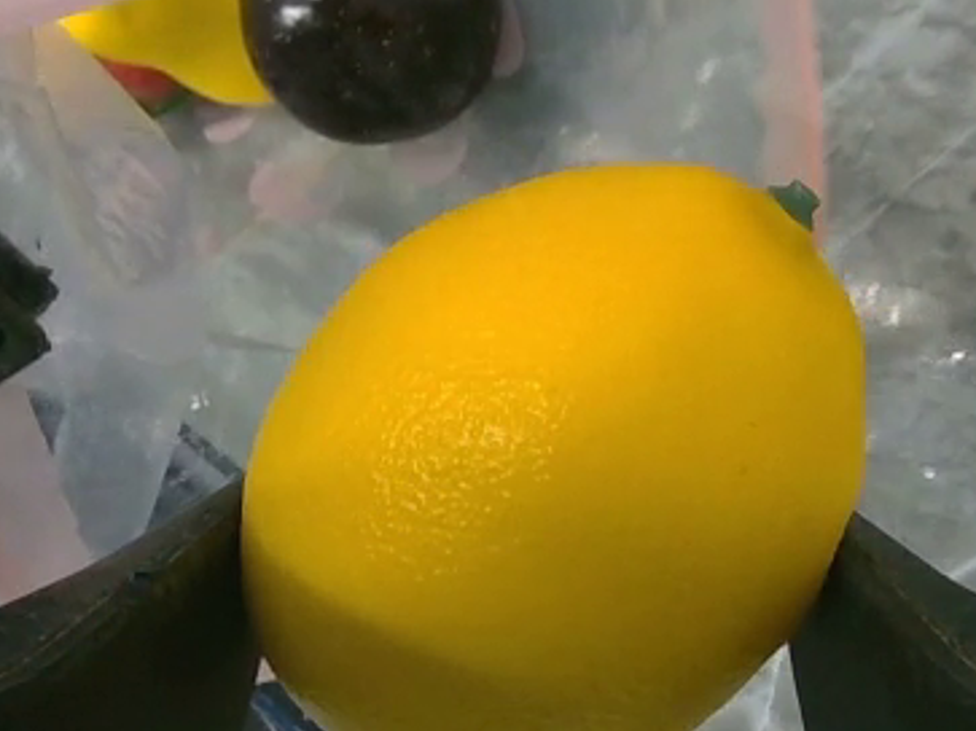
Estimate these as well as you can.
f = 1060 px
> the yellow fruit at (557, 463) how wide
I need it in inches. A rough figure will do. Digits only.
3
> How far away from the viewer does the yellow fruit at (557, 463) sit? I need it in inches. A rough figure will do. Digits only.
4
